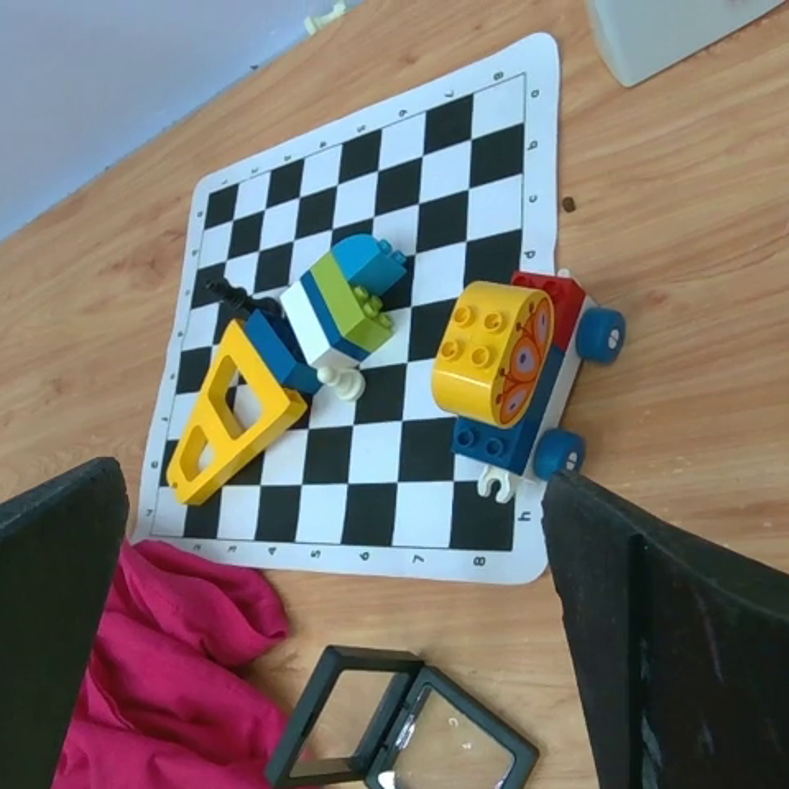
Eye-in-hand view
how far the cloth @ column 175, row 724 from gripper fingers 13.0 inches
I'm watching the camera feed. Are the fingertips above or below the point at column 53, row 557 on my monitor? above
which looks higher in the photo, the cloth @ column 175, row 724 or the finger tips the finger tips
